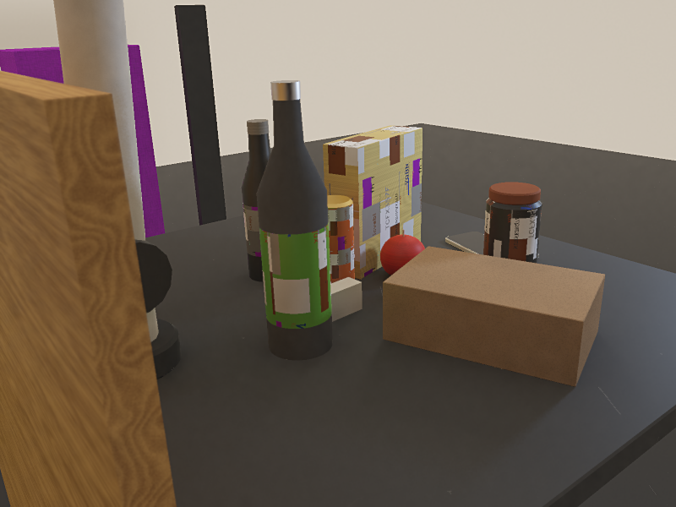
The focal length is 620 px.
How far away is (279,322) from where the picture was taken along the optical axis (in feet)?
2.243

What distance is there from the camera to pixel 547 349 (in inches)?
24.79

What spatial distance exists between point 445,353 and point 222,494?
302 millimetres

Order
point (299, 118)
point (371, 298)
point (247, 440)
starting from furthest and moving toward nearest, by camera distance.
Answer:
point (371, 298)
point (299, 118)
point (247, 440)

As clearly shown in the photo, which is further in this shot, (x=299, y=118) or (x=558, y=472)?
(x=299, y=118)

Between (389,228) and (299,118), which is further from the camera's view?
(389,228)

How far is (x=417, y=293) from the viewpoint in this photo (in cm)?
68.7

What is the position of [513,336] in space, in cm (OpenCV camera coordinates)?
(18.4, 8.7, 64.5)

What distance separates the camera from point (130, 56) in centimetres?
266.5

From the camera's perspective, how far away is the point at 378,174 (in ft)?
2.922

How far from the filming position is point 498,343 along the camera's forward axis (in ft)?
2.151

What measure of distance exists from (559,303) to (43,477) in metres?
0.499

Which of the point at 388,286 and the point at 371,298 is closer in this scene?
the point at 388,286

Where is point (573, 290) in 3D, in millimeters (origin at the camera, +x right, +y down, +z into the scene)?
(256, 40, 669)

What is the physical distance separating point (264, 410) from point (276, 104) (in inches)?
12.03

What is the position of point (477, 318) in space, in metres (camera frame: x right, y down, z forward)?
(0.150, 0.070, 0.659)

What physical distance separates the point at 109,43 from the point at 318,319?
34.8cm

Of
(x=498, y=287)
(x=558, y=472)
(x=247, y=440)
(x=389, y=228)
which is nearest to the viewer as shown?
(x=558, y=472)

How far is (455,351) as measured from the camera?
68.6 cm

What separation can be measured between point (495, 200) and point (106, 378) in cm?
66.9

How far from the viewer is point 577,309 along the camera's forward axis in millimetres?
625

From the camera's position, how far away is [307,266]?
65.7 centimetres

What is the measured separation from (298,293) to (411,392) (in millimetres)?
157
